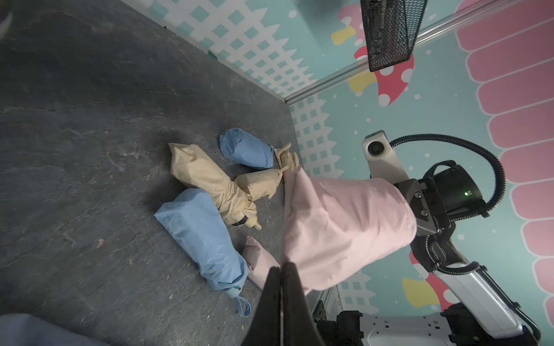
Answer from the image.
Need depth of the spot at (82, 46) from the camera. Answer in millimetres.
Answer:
Around 239 millimetres.
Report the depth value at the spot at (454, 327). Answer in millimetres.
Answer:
About 421 millimetres.
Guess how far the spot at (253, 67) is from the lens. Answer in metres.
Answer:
It's about 0.627 metres away.
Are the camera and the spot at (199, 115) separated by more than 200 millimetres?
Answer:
Yes.
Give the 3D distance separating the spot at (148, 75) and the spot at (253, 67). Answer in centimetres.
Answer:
About 38.1 centimetres apart.
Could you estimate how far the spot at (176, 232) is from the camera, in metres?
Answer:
It's roughly 0.262 metres from the lens.
